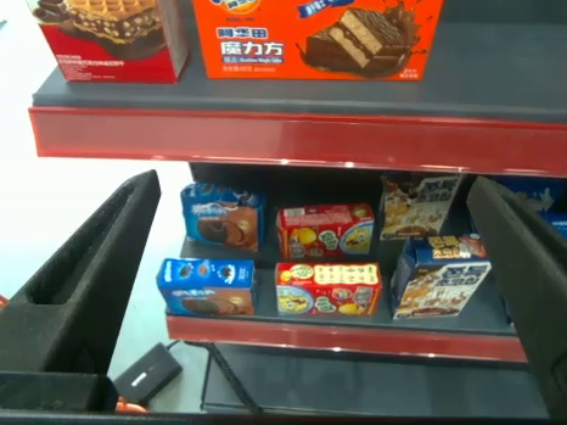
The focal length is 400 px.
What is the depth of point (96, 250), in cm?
9.6
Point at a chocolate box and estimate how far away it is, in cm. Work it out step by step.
Pixel: (110, 27)
Opposite edges: (44, 34), (183, 34)
Apparent span = 183 − 44 = 139 px
Real span ≈ 10.0 cm
Depth = focal length × real span / apparent span = 400 × 10.0 / 139 = 28.8 cm
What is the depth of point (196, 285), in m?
0.564
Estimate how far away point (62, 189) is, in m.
1.428
